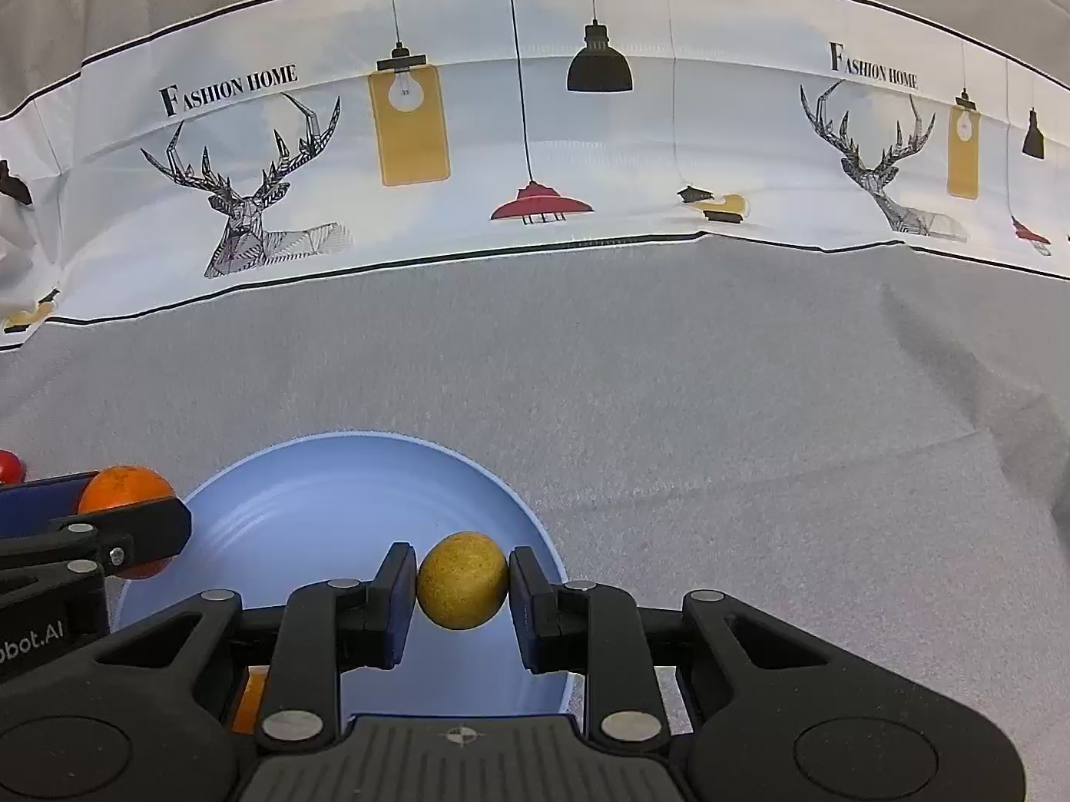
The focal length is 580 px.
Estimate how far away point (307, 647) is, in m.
0.076
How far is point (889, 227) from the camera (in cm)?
40.6
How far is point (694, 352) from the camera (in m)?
0.321
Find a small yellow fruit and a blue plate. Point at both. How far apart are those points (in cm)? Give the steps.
Small yellow fruit: pixel (463, 580), depth ≈ 13.1 cm
Blue plate: pixel (285, 494), depth ≈ 27.6 cm
Gap across the image ≈ 8.9 cm
Depth gap = 27.6 − 13.1 = 14.5 cm
Straight-line distance = √(gap across the image² + depth gap²) = √(8.9² + 14.5²) = 17.0 cm
